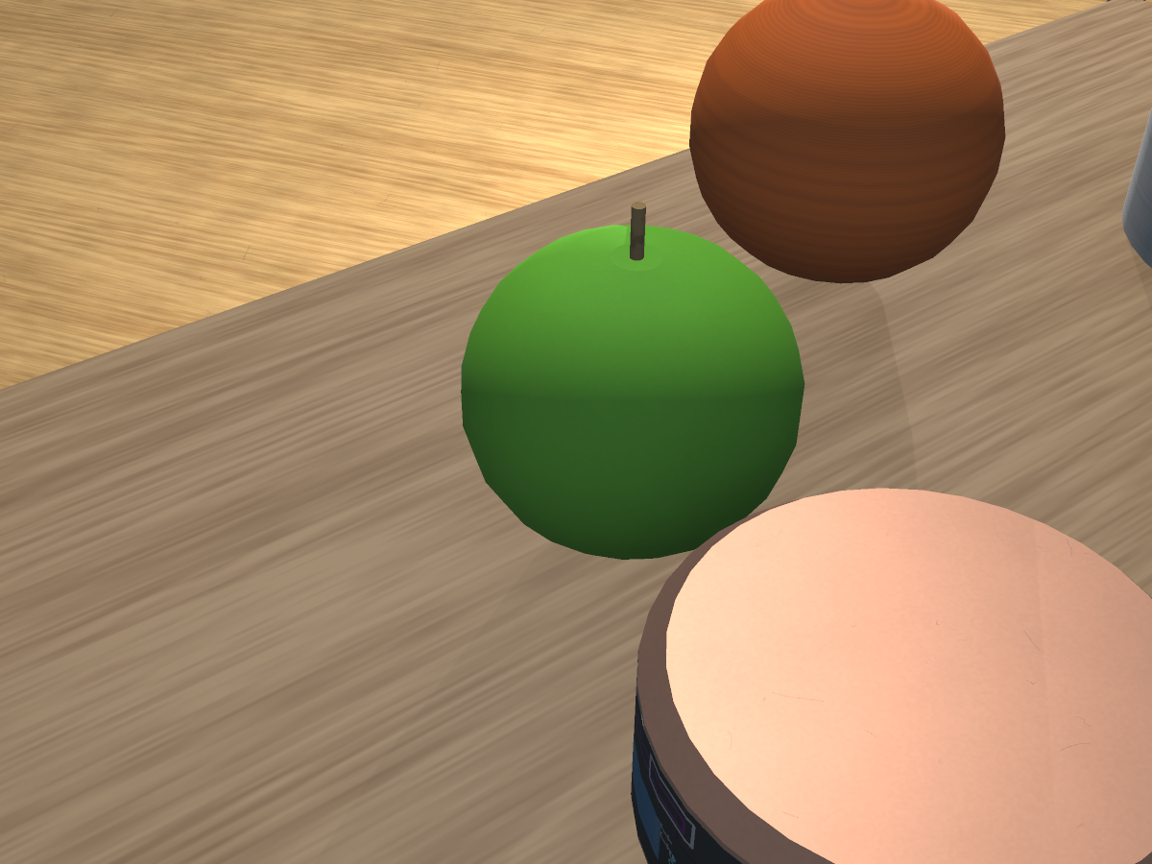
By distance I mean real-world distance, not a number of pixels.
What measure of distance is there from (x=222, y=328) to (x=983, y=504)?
183 mm

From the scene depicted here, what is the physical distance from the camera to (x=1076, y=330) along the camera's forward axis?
1.084 feet

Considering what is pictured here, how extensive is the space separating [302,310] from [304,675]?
0.379ft

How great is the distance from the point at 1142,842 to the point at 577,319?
0.381 feet

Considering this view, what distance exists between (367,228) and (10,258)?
0.251 m

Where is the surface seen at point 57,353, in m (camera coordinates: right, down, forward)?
(-0.334, -0.050, 0.901)

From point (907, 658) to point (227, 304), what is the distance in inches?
31.69

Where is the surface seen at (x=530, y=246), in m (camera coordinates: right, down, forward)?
(-0.012, -0.048, 0.358)

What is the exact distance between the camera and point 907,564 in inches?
8.60

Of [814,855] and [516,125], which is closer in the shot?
[814,855]

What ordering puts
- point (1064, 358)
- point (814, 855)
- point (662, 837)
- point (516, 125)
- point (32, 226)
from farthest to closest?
point (516, 125) → point (32, 226) → point (1064, 358) → point (662, 837) → point (814, 855)

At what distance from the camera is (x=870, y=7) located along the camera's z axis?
30.9 centimetres

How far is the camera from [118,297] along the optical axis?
95.3cm

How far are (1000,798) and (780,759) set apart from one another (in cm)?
2.9

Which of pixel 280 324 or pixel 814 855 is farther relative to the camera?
pixel 280 324

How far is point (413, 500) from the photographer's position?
0.924ft

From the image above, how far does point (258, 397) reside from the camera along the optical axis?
1.010ft

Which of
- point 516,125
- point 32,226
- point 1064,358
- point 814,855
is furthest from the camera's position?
point 516,125

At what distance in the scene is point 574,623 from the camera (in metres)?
0.256

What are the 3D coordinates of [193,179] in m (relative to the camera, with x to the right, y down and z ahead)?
(-0.296, -0.196, 1.082)

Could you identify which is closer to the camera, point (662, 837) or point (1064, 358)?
point (662, 837)

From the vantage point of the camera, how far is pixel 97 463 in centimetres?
29.0

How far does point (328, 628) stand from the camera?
25.4 cm
